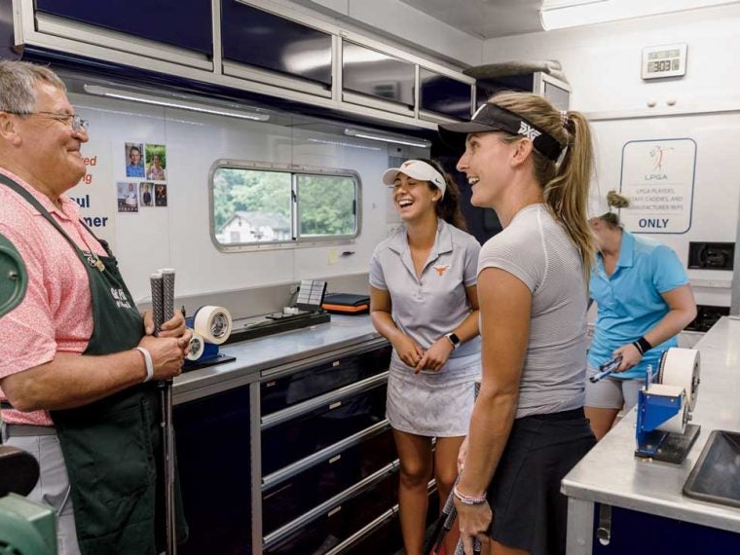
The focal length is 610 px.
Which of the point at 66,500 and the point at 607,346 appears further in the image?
the point at 607,346

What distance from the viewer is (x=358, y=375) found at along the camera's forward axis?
327 cm

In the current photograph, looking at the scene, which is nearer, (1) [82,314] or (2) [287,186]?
(1) [82,314]

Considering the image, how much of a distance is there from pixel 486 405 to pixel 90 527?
1.12 m

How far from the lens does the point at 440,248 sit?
284cm

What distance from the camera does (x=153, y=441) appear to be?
6.12 ft

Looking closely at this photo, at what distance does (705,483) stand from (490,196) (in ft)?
3.07

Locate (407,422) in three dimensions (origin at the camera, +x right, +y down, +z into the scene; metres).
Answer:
(0.18, 0.68, 2.87)

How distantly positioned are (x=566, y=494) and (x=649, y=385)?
1.36 ft

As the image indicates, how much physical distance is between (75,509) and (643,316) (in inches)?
105

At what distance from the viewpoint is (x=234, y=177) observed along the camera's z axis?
360cm

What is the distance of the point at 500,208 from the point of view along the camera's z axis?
179 cm

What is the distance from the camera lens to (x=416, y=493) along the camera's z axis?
9.77 ft

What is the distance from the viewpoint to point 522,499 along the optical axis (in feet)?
5.48

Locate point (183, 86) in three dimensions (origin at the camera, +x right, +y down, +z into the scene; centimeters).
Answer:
(-82, -84, 271)

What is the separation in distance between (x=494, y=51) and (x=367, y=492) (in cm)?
404

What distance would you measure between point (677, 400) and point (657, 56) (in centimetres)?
412

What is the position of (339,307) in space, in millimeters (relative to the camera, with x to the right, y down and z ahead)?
(-192, 186, 3842)

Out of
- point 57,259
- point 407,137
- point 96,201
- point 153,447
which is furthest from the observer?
point 407,137

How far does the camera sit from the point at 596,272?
3.28m

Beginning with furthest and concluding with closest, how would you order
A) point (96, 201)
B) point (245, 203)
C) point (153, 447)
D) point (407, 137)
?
point (407, 137) → point (245, 203) → point (96, 201) → point (153, 447)

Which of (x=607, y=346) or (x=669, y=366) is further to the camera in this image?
(x=607, y=346)

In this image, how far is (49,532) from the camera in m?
0.71
